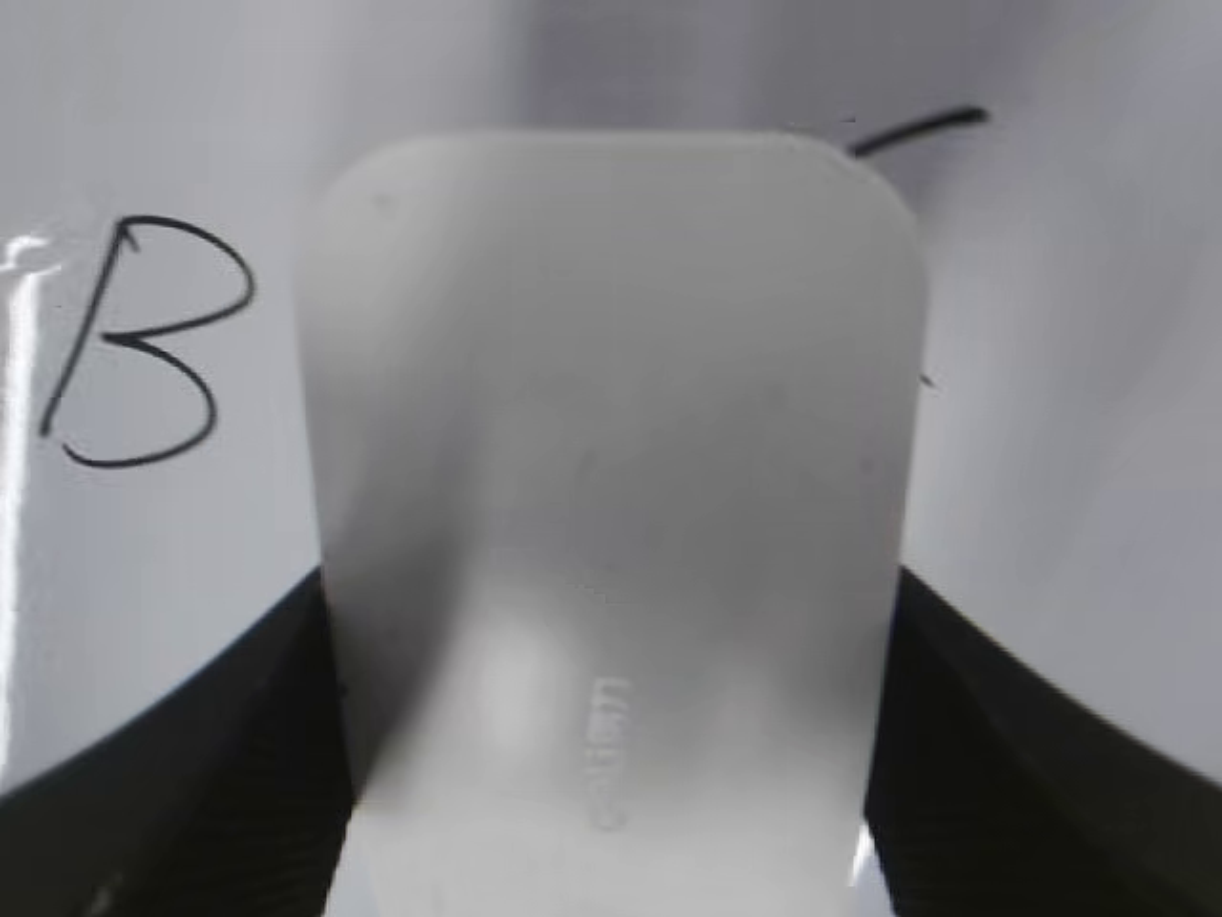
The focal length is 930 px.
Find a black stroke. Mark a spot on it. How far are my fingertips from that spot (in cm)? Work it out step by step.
Where the fingertips would meet: pixel (606, 620), depth ≈ 12.1 cm
Black stroke: pixel (917, 130), depth ≈ 17.0 cm
Ahead = object depth − fingertip depth = 17.0 − 12.1 = 4.9 cm
Right of the fingertips ≈ 5.6 cm
Down from the fingertips ≈ -7.8 cm
Straight-line distance = √(ahead² + right² + down²) = √(4.9² + 5.6² + (-7.8)²) = 10.8 cm
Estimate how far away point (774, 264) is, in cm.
9.0
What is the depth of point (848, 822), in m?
0.113
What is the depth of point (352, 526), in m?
0.101
